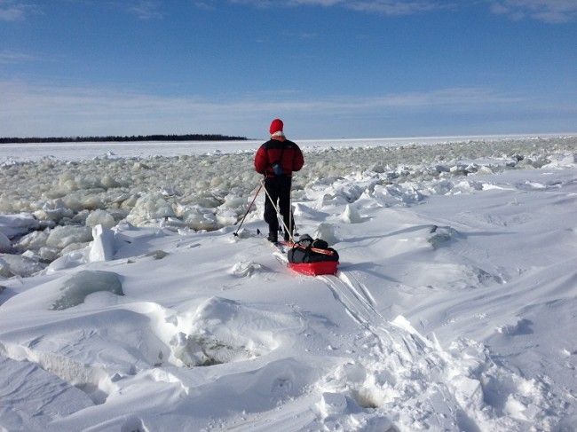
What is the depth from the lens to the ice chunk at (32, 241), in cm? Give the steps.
Edges: (15, 246), (50, 231)
Real span across the view ~ 41.3 cm
Apparent span = sqrt((50 - 15)**2 + (246 - 231)**2) = 38 px
Focal length ~ 500 px
Distance = focal length * real span / apparent span = 500 * 41.3 / 38 = 543.4 cm
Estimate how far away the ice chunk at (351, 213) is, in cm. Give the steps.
Edges: (341, 216), (360, 216)
Real span across the view ~ 21.1 cm
Apparent span = 360 - 341 = 19 px
Distance = focal length * real span / apparent span = 500 * 21.1 / 19 = 555.3 cm
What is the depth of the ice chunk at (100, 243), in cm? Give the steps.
Edges: (100, 224), (100, 261)
Real span across the view ~ 34.8 cm
Apparent span = 261 - 224 = 37 px
Distance = focal length * real span / apparent span = 500 * 34.8 / 37 = 470.3 cm
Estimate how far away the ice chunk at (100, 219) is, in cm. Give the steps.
Edges: (85, 221), (115, 221)
Real span across the view ~ 36.3 cm
Apparent span = 115 - 85 = 30 px
Distance = focal length * real span / apparent span = 500 * 36.3 / 30 = 605.0 cm
